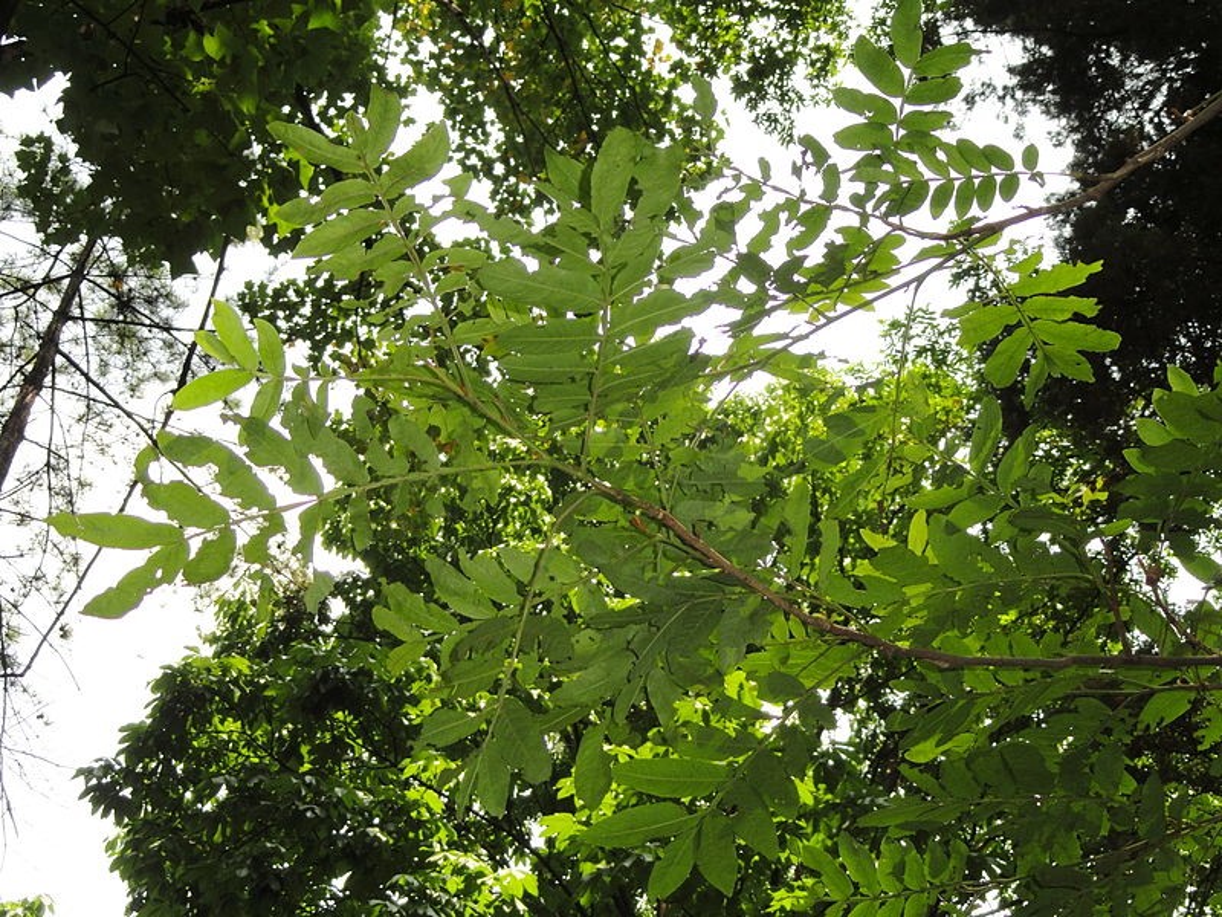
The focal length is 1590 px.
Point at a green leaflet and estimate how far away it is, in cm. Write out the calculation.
Location: (115, 531)
Edge pixels: (48, 521), (182, 538)
Size in the image = sqrt((182 - 48)^2 + (538 - 521)^2) = 135 px
Actual size ≈ 8.0 cm
Depth = focal length * actual size / size in the image = 1590 * 8.0 / 135 = 94.2 cm
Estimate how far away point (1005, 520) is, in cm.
122.6
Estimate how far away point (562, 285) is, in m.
0.991
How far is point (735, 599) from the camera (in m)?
1.038
